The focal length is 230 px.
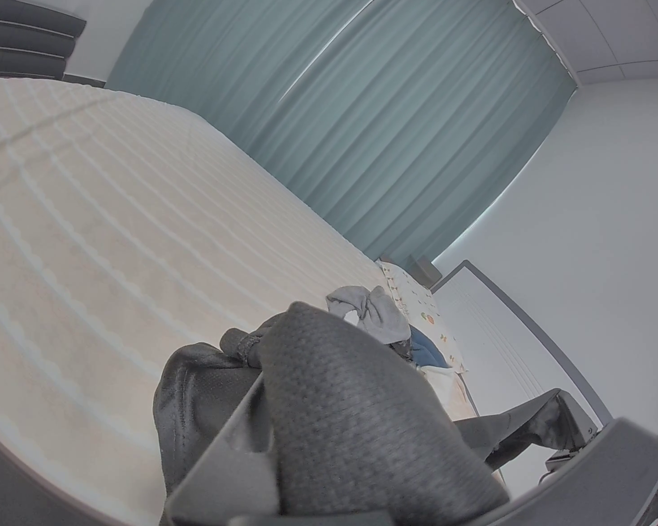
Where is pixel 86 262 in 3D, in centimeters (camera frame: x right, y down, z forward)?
(-31.8, 0.8, 20.9)

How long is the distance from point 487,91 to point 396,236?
1.331 m

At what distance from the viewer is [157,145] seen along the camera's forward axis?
0.535 meters

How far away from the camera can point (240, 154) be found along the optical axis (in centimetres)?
112.9

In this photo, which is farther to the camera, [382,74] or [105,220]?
[382,74]

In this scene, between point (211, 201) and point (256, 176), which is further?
point (256, 176)

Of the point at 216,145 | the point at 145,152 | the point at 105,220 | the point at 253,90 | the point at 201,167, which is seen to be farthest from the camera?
the point at 253,90

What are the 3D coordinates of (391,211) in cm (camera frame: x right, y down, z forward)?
(47.6, -37.7, 170.8)

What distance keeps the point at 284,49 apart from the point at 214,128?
77.4 centimetres

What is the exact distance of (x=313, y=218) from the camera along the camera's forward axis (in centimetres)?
125.3

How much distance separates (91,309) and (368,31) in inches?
77.50

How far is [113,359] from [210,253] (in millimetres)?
282

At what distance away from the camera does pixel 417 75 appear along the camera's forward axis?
1276 millimetres

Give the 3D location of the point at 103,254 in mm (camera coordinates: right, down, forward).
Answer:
(-318, -6, 239)

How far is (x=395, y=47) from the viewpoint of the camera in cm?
118.9

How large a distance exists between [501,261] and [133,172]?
1.761m

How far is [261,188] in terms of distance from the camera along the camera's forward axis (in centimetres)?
96.2

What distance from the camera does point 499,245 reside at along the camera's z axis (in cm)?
136.7

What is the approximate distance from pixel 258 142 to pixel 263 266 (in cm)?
131.6

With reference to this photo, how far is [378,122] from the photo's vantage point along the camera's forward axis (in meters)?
1.427

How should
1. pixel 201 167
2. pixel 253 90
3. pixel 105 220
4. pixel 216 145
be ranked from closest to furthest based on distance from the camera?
pixel 105 220 < pixel 201 167 < pixel 216 145 < pixel 253 90

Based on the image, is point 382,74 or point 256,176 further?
point 382,74

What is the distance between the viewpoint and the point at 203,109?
4.408 ft
